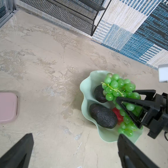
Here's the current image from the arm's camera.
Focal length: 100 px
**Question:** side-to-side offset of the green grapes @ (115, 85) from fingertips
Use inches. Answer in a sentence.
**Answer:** The arm's lateral step to align the jaws with the green grapes @ (115, 85) is 4.5 inches to the right.

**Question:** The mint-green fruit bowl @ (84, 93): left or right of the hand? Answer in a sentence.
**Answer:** With the gripper as reference, the mint-green fruit bowl @ (84, 93) sits to the right.

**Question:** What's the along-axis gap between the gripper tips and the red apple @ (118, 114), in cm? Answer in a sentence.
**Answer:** Moving straight along its axis, the tool tip reaches the level of the red apple @ (118, 114) after 17.5 centimetres.

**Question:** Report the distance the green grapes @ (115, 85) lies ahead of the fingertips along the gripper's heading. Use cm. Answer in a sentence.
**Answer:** The green grapes @ (115, 85) lies ahead of the gripper tips, along the gripper axis, by 17.4 centimetres.

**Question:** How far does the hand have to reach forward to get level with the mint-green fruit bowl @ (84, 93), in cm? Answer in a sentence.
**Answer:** Looking down the gripper's axis, the fingertips are behind the mint-green fruit bowl @ (84, 93) by 19.1 centimetres.

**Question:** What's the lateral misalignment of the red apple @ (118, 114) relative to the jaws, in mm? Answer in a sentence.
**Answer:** Seen from the wrist camera, the red apple @ (118, 114) is offset from the fingertips by 142 millimetres to the right.

